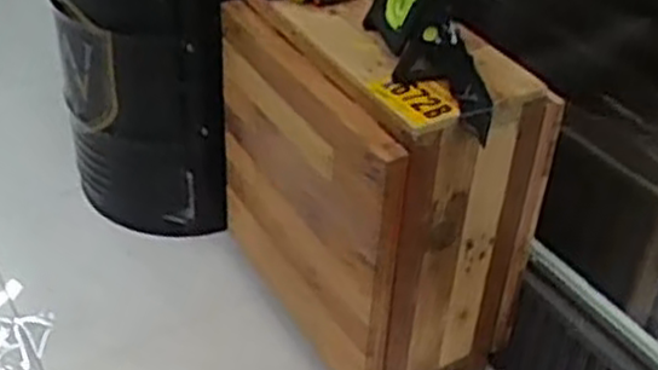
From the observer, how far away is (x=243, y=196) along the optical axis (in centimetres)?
196.1

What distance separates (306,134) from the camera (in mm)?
1571

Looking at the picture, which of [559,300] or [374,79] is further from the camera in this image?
[559,300]

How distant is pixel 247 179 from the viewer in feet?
6.240

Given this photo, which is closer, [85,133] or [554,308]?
[554,308]

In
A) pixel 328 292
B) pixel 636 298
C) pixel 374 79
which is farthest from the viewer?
pixel 636 298

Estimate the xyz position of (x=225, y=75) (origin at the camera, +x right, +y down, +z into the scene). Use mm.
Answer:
(-213, -225, 1849)

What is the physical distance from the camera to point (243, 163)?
190.0cm

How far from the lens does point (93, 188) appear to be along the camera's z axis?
226.8cm

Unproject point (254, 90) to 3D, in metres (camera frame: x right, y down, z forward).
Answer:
(-0.143, -0.182, 1.725)

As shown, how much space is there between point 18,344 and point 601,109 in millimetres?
1395

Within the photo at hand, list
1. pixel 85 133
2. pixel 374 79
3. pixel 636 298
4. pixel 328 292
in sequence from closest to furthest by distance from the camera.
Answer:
pixel 374 79
pixel 328 292
pixel 636 298
pixel 85 133

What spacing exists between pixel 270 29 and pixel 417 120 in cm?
43.5

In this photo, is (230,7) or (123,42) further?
(123,42)

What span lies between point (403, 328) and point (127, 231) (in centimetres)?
90.5

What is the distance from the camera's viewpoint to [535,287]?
1744 millimetres

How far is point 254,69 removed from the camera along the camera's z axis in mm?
1712

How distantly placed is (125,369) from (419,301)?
0.709 metres

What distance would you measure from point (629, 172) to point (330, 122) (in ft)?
2.074

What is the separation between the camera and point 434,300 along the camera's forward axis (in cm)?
164.3

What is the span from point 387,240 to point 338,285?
7.11 inches

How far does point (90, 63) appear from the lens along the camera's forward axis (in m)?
1.968

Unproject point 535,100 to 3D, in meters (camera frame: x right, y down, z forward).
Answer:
(0.329, -0.134, 1.469)
